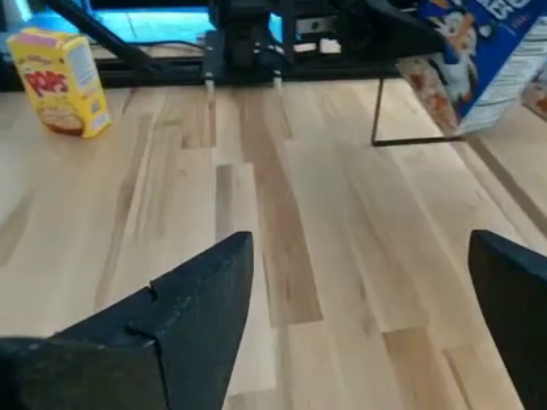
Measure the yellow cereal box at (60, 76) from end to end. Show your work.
True span ≈ 13.1 cm
Edge pixels: (43, 30), (83, 137)
Span in the image = sqrt((83 - 43)^2 + (137 - 30)^2) = 114 px
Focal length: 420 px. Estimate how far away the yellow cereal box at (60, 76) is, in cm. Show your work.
Depth = focal length * true span / span in the image = 420 * 13.1 / 114 = 48.3 cm
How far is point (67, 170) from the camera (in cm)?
48.7
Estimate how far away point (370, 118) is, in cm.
62.8
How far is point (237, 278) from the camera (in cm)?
9.2
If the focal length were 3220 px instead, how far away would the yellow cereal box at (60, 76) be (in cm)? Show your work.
Depth = focal length * true span / span in the image = 3220 * 13.1 / 114 = 370.0 cm
